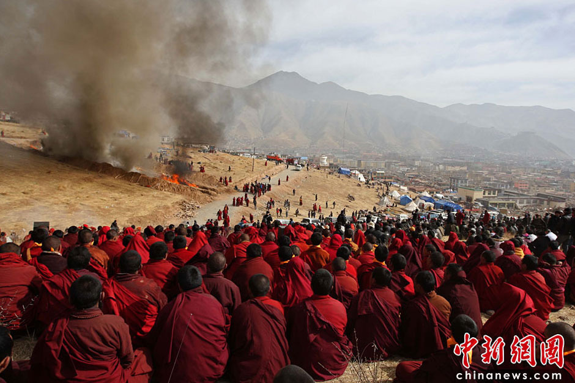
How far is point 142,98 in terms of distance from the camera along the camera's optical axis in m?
36.4

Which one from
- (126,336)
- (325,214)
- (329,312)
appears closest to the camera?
(126,336)

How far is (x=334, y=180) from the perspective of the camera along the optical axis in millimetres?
58438

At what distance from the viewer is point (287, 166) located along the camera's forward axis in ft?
212

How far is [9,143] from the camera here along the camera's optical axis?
34781 mm

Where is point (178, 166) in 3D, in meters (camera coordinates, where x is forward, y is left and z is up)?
(42.12, 13.17, 3.04)

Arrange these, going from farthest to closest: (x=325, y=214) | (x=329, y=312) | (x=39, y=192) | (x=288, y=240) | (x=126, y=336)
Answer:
(x=325, y=214), (x=39, y=192), (x=288, y=240), (x=329, y=312), (x=126, y=336)

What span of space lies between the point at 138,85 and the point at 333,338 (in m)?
37.3

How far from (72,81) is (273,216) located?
22827mm

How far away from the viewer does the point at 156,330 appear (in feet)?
11.9

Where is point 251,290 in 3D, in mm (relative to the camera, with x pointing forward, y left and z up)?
(3979, 417, -1135)

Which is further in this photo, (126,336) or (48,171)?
(48,171)

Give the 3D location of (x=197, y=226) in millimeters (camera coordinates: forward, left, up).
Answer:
(13453, 3494, -1350)

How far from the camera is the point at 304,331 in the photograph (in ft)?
13.2

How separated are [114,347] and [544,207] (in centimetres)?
9739

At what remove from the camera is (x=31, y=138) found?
4522 centimetres

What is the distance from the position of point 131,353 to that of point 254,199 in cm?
2892

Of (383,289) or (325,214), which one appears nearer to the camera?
(383,289)

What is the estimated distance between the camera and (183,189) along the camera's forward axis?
3212 cm

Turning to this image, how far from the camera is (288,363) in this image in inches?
150

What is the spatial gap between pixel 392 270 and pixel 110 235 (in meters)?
6.30

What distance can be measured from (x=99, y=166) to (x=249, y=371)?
3233cm
